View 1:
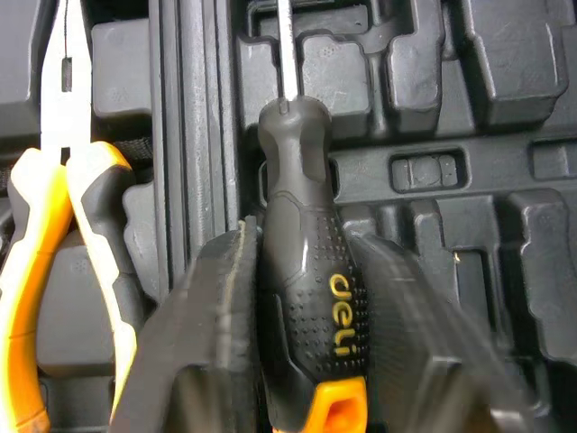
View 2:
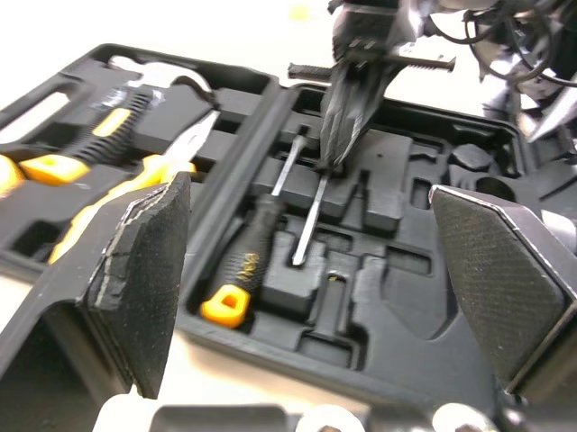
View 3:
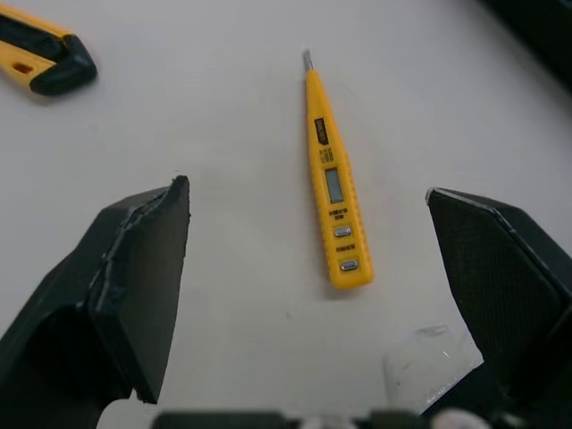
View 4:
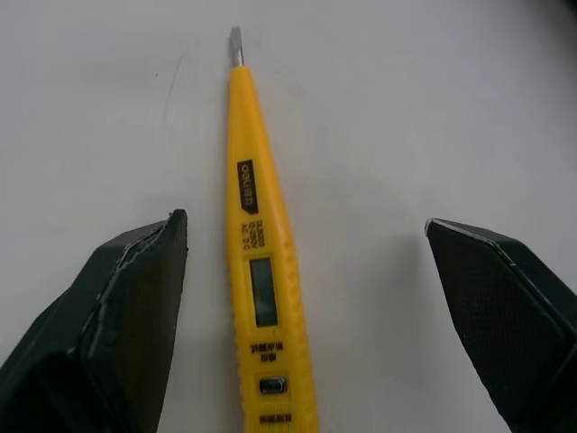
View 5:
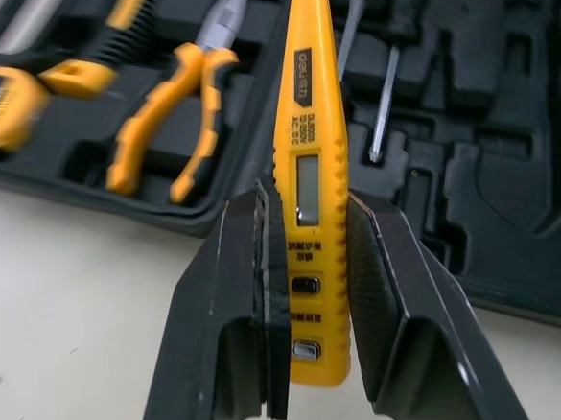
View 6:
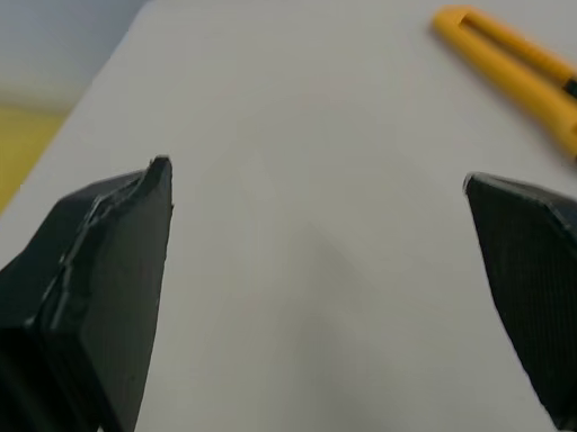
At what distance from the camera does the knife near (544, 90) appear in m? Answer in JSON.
{"answer_m": 0.206}

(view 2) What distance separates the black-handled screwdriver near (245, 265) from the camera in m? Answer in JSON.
{"answer_m": 0.186}

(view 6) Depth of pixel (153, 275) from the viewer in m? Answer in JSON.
{"answer_m": 0.083}

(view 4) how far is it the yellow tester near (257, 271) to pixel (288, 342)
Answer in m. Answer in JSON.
{"answer_m": 0.019}

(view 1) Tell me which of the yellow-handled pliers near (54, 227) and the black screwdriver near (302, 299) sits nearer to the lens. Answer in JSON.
{"answer": "black screwdriver"}

